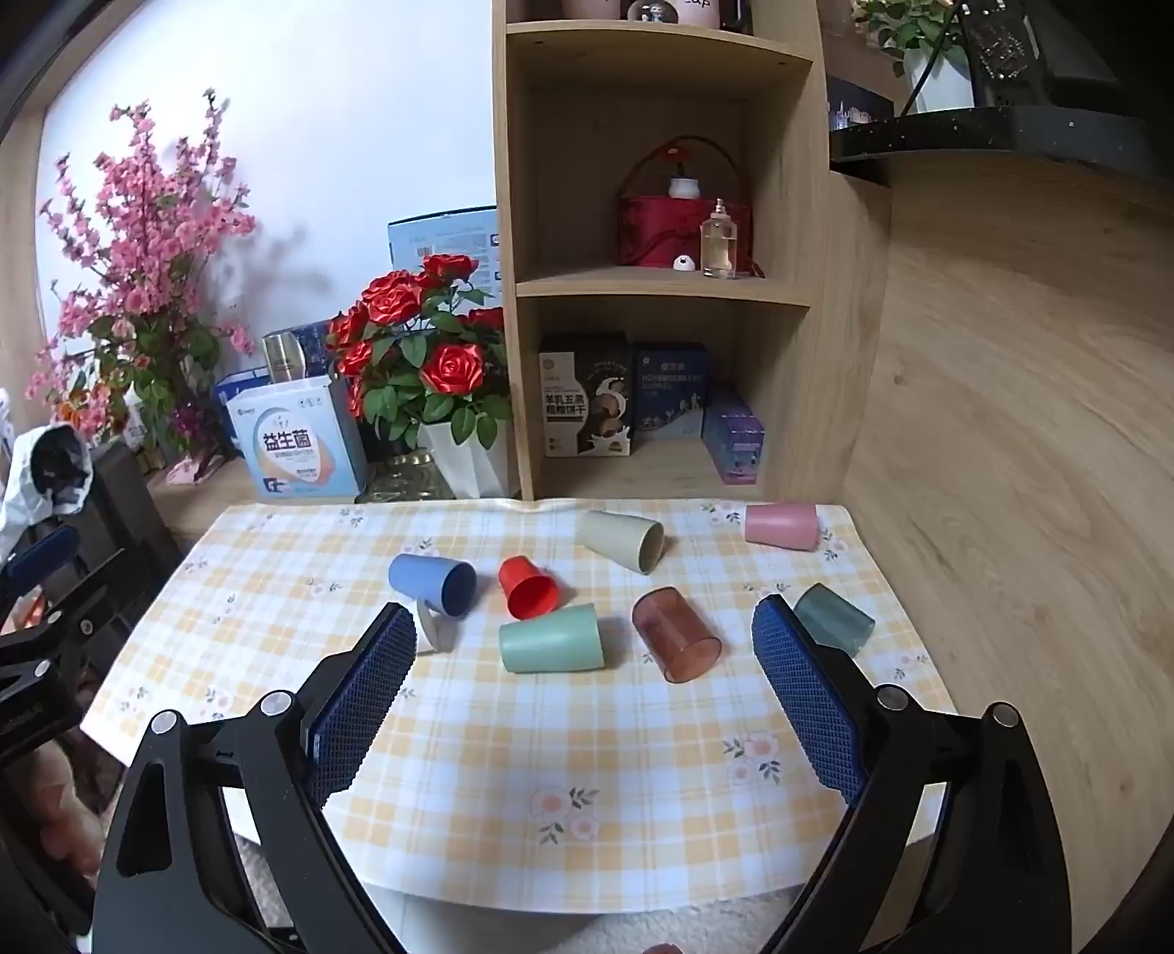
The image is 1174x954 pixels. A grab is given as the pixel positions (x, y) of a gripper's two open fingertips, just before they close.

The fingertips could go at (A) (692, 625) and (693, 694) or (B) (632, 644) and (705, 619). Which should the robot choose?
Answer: B

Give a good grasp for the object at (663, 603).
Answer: [[653, 671], [729, 645]]

